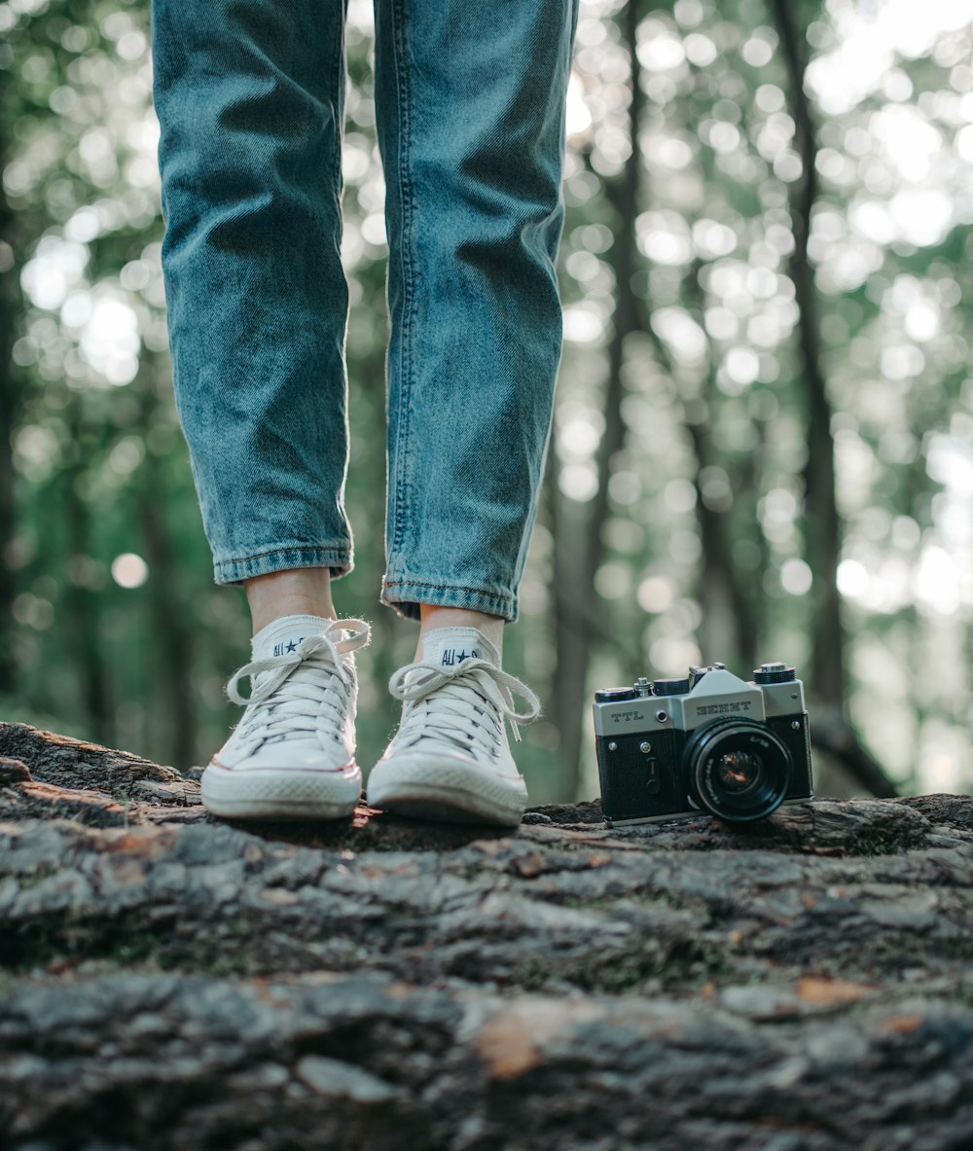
What does the vintage film camera located at <702, 746> measure lengthwise, in centimeters? A rough figure will do.
approx. 14 centimeters
What's the minimum gripper opening that fits around the camera lens located at <737, 769>, in centimeters? A rough figure will do.
approx. 6 centimeters
Report the depth value at the denim pant cuff located at <284, 561>. Give it in centimeters. A rough figure will do.
approx. 88 centimeters
distance the denim pant cuff located at <284, 561> and the vintage film camera located at <702, 746>
Give it in centimeters. A rough figure will do.
approx. 28 centimeters
The camera lens located at <737, 769> to the white sneaker located at <294, 727>, how far, in centimeters? A rough figure will do.
approx. 28 centimeters
